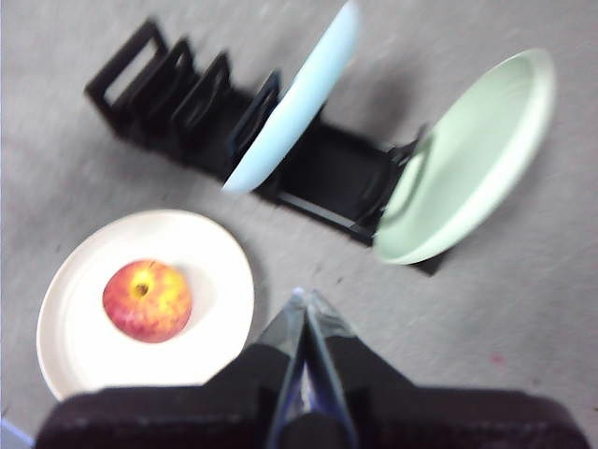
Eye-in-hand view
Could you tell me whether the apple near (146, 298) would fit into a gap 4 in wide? Yes.
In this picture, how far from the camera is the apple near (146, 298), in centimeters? 35.3 cm.
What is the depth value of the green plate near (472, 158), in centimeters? 35.7 cm.
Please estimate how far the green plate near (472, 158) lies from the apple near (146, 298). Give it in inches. 11.7 in.
